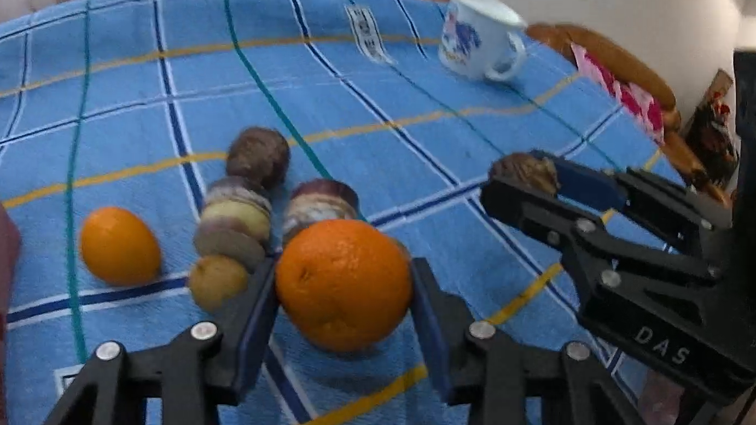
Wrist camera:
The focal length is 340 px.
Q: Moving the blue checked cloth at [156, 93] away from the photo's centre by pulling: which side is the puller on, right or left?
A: left
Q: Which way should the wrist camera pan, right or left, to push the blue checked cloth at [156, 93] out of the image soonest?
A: right
